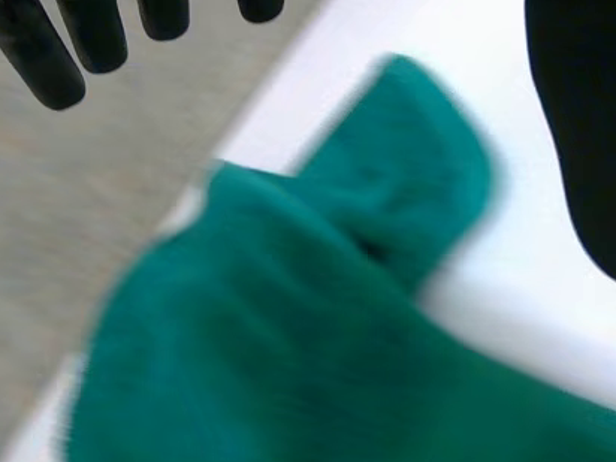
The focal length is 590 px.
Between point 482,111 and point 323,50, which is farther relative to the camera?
point 323,50

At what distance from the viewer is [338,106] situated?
388mm

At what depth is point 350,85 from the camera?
39.2cm

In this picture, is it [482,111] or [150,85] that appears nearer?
[482,111]

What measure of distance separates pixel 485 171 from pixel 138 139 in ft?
1.13

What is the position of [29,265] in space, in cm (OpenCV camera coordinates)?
(-23.1, 2.8, 47.2)

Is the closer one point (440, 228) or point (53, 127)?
point (440, 228)

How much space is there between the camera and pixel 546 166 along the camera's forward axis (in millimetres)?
232

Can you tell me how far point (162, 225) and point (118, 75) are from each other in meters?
0.14

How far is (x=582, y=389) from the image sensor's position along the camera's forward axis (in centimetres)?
17.2

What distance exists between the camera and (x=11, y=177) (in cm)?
45.4

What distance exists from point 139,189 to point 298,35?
199mm

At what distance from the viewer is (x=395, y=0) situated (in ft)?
1.37

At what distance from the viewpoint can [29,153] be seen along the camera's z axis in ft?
1.50

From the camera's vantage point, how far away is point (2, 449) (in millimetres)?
476

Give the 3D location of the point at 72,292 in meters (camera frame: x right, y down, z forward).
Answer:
(-0.203, 0.053, 0.494)

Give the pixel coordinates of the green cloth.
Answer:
(364, 425)

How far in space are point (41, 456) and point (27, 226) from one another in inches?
7.09
